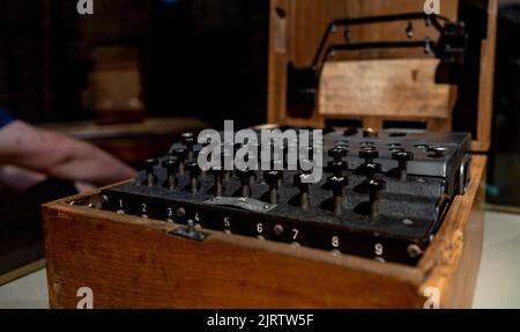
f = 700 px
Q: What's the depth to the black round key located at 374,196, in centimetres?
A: 47.6 cm
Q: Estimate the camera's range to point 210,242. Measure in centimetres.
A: 46.1 cm
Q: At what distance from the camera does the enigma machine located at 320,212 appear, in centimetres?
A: 49.2 cm
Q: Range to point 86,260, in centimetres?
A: 51.7 cm
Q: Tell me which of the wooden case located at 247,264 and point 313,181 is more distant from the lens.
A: point 313,181
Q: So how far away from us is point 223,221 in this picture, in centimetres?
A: 50.9 cm
